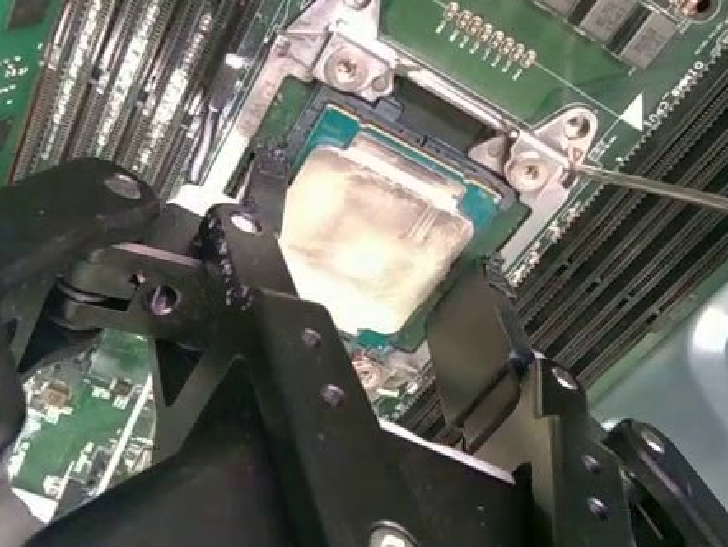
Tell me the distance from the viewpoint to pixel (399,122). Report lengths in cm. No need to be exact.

It's roughly 14 cm from the lens.

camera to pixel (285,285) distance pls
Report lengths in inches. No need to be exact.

Roughly 4 in.

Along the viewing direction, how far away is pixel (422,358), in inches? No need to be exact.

It's roughly 7 in from the lens.

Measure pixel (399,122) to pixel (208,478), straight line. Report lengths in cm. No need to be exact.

Around 10 cm.

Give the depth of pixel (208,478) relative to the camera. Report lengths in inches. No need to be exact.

Approximately 3 in.

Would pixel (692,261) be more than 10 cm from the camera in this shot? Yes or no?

yes

